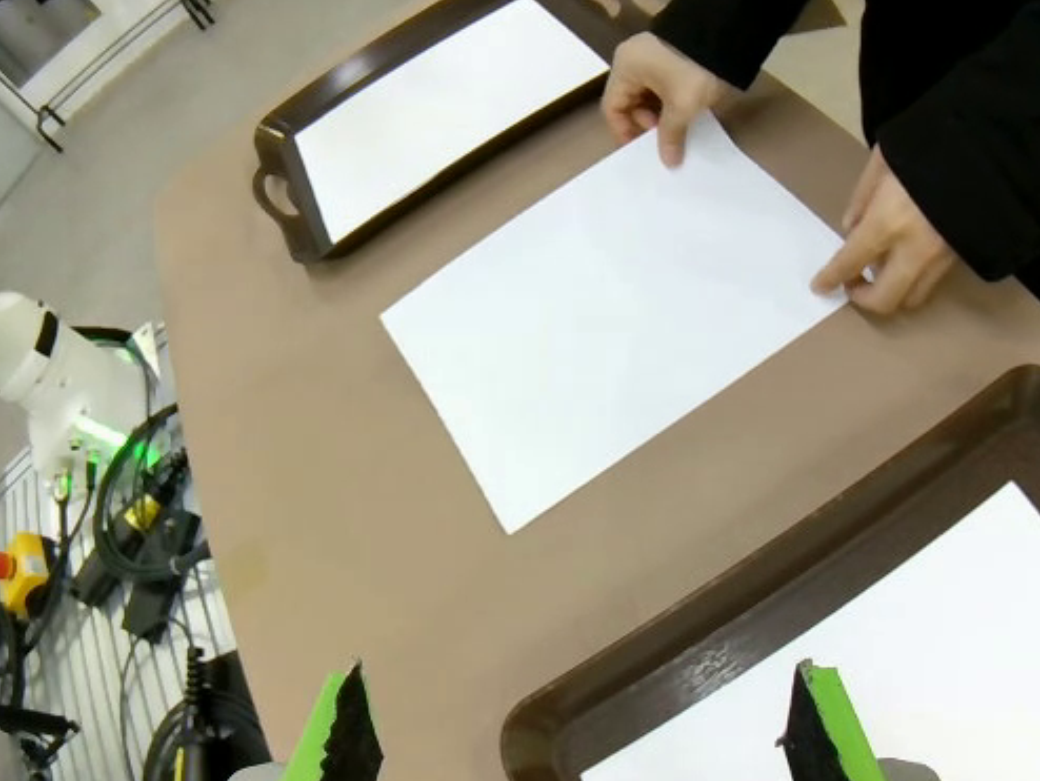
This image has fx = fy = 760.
Should a rope on the dark tray at pixel x=1024, y=432 be pulled rightwards to centre it in the frame? Answer: no
Which side of the frame, left or right, is free of the dark tray at pixel x=1024, y=432? Answer: left
